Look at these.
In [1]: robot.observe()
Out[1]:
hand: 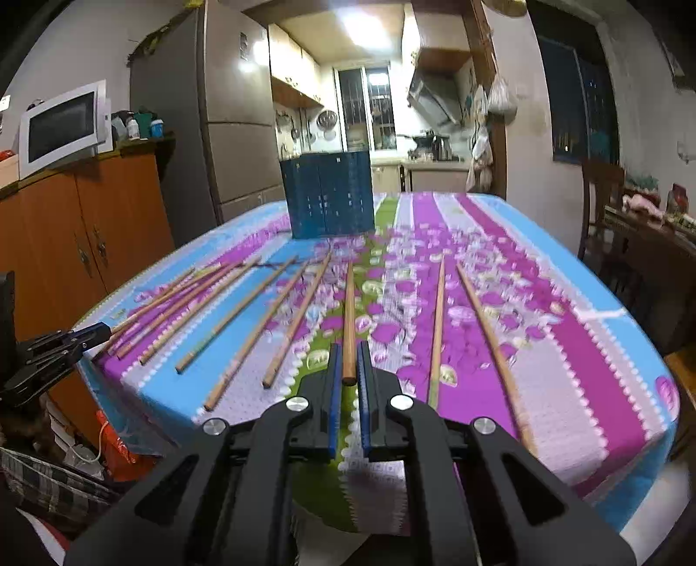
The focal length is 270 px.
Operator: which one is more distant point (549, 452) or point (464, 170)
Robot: I'd go with point (464, 170).
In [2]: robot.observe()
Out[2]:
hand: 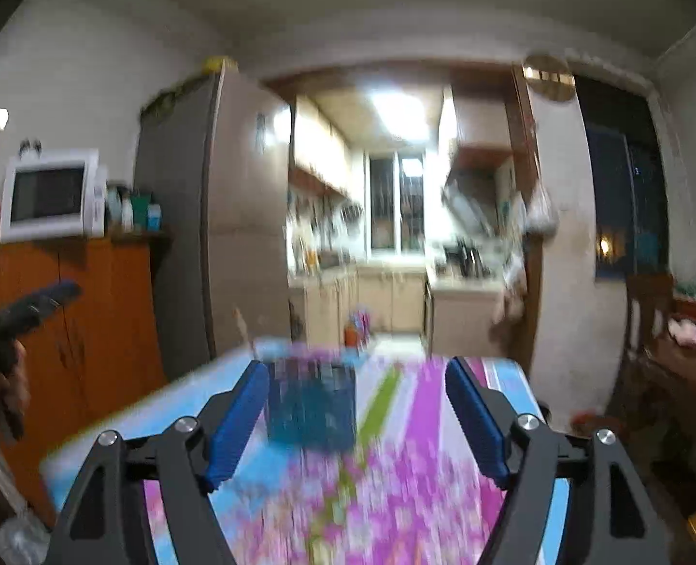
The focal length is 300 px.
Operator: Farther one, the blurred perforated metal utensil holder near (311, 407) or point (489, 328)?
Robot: Point (489, 328) lies farther out.
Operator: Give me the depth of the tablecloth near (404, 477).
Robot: Roughly 0.35 metres from the viewpoint.
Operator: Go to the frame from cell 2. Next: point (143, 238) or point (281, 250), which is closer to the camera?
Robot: Point (143, 238) is closer.
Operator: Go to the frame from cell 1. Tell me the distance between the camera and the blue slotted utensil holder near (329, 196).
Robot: That's 0.41 metres.
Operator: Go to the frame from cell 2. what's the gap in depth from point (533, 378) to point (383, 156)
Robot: About 2.26 metres further away.
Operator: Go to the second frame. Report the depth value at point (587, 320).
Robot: It's roughly 1.24 metres from the lens.
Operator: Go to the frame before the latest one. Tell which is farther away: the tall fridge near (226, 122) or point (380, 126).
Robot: Point (380, 126).
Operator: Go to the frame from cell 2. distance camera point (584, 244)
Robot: 1.21 metres or so.
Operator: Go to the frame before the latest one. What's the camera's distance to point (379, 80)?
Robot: The depth is 2.85 metres.
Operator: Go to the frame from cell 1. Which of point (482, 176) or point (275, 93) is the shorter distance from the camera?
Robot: Point (482, 176) is nearer.
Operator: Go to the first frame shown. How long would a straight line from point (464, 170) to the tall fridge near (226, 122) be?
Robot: My estimate is 1.48 metres.
